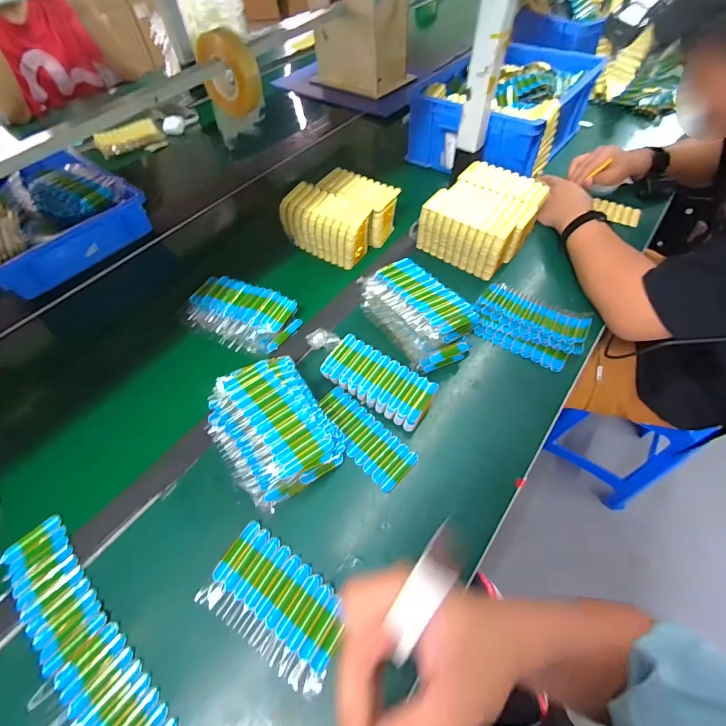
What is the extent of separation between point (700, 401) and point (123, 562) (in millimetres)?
964

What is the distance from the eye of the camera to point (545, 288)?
2.121ft

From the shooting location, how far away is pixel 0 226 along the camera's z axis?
2.051ft

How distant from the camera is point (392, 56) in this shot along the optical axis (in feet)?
3.457

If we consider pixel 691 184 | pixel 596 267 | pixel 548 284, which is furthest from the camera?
pixel 691 184

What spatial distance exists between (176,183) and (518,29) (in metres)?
1.239

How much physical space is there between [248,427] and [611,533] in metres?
1.269

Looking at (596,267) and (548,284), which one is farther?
(548,284)

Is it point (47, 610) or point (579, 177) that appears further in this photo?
point (579, 177)

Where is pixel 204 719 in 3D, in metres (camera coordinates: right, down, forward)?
(-0.149, 0.334, 0.333)

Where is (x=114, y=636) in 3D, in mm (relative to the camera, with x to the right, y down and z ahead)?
(-256, 281, 363)

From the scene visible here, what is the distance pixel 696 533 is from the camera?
5.611ft

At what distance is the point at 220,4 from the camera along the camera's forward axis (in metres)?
1.134

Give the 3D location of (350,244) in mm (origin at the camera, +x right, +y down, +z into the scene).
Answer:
(-23, -208, 620)

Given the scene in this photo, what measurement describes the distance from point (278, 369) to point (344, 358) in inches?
3.76

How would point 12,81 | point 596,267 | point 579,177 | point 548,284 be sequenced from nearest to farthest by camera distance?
point 596,267 < point 548,284 < point 579,177 < point 12,81

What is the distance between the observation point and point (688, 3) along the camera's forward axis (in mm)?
441

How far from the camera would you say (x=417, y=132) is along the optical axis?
0.802 metres

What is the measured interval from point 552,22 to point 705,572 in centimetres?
230.7

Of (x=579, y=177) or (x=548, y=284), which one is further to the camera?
(x=579, y=177)

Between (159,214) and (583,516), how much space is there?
1.811 meters

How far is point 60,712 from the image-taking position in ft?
1.099

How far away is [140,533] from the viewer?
422 mm
